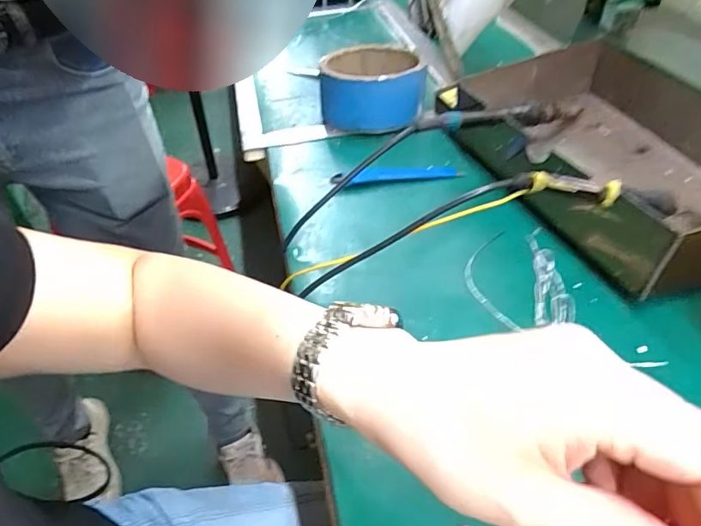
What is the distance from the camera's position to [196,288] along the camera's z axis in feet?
0.98

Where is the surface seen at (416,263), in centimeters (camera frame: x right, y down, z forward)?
(5.5, 0.2, 44.4)

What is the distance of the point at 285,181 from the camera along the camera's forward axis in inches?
20.48

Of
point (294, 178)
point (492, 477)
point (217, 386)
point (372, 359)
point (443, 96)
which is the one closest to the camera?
point (492, 477)

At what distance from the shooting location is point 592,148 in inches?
20.77

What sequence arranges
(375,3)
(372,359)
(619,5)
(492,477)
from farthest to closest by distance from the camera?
(375,3)
(619,5)
(372,359)
(492,477)

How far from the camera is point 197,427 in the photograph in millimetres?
1109

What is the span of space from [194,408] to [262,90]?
78.4cm

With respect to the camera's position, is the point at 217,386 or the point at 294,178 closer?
the point at 217,386

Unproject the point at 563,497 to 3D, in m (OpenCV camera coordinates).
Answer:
(0.065, 0.074, 0.157)

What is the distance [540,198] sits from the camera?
44.3 centimetres

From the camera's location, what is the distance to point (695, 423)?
0.481 ft

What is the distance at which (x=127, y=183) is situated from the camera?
56.9 centimetres

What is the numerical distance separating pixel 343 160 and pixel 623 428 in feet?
1.40

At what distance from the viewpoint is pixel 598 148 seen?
527 millimetres

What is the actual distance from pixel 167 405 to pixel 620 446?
1166 mm

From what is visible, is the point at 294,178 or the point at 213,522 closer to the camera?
the point at 213,522

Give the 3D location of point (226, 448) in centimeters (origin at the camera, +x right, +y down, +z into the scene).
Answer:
(-25.6, 37.8, 96.2)

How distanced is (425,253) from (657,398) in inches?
11.50

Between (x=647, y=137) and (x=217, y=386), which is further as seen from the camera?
(x=647, y=137)

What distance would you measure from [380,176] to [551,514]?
0.39 metres

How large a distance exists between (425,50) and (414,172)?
35.4 cm

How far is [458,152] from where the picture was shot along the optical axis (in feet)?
1.81
